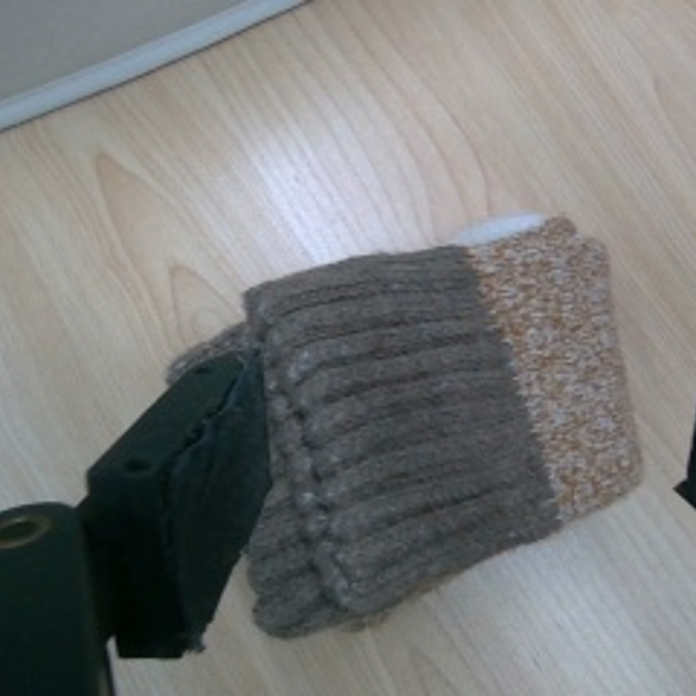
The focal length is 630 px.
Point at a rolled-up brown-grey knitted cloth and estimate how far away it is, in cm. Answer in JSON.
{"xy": [453, 436], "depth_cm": 16.5}
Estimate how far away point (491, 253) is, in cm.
18.6
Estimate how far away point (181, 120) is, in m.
0.254
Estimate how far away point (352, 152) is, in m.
0.260
